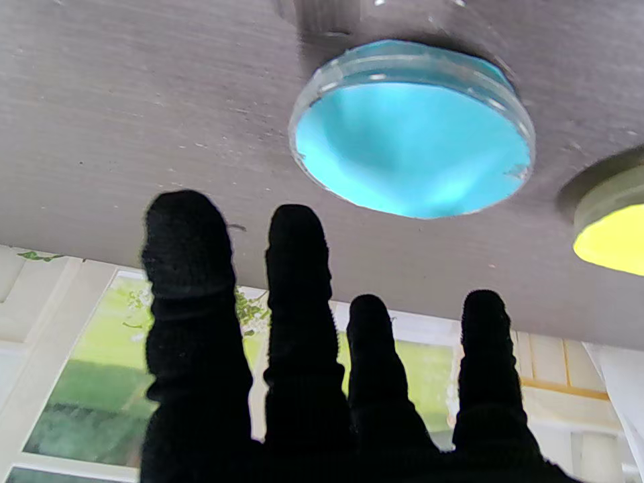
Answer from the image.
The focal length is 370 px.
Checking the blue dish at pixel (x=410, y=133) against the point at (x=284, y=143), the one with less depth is the blue dish at pixel (x=410, y=133).
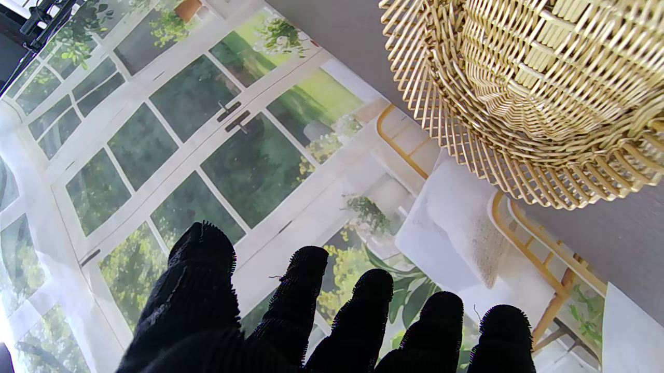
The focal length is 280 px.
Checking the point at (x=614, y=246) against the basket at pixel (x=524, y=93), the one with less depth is the basket at pixel (x=524, y=93).
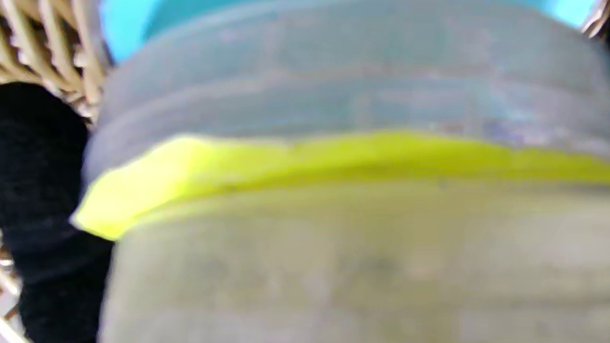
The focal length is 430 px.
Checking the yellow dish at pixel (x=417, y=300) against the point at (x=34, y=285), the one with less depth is the yellow dish at pixel (x=417, y=300).
